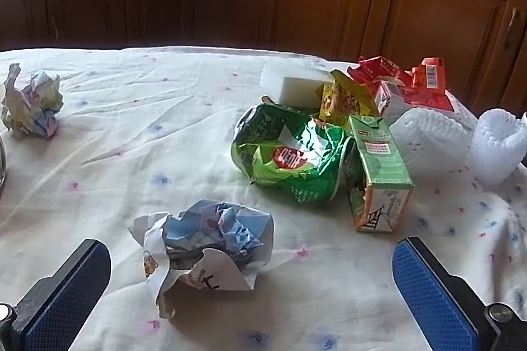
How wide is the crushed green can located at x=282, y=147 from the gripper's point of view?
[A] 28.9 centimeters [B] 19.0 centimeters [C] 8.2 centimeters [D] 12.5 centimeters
C
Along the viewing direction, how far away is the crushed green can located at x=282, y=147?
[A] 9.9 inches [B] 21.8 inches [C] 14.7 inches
A
